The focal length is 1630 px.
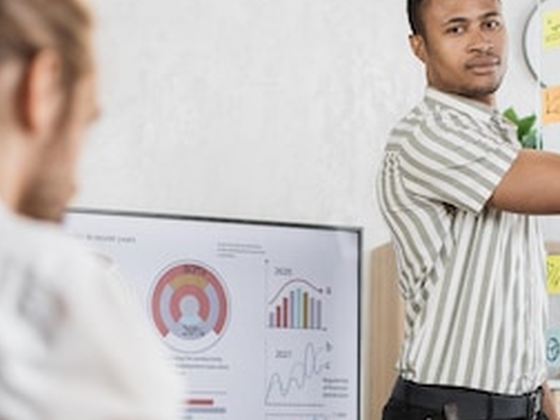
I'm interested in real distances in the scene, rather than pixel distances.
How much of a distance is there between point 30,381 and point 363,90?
4.15 meters

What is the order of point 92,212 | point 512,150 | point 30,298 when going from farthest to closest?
1. point 92,212
2. point 512,150
3. point 30,298

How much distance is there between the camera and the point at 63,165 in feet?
4.59

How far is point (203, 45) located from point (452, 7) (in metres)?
1.59

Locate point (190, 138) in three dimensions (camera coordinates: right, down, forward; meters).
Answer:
(-0.28, -0.22, 5.16)

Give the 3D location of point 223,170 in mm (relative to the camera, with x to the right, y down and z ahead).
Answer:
(-176, -124, 5162)

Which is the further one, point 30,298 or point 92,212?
point 92,212

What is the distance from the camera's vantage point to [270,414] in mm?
4623

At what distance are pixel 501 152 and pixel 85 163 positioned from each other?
1.99 metres

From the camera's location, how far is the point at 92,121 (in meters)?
1.45

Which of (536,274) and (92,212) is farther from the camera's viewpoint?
(92,212)

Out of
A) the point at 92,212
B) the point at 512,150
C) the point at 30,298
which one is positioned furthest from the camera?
the point at 92,212

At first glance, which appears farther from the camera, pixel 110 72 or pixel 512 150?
pixel 110 72

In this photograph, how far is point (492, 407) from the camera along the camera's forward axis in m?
3.39

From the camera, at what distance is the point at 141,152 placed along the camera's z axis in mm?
5150

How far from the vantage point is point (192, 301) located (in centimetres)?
458

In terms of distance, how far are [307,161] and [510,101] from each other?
2.41 ft

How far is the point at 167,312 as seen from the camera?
453cm

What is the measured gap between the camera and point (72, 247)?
4.00 feet

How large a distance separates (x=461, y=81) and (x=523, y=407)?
771mm

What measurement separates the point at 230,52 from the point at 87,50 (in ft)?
12.6

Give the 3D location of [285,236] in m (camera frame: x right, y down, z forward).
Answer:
(0.02, 0.08, 4.70)

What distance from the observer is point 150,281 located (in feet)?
14.9
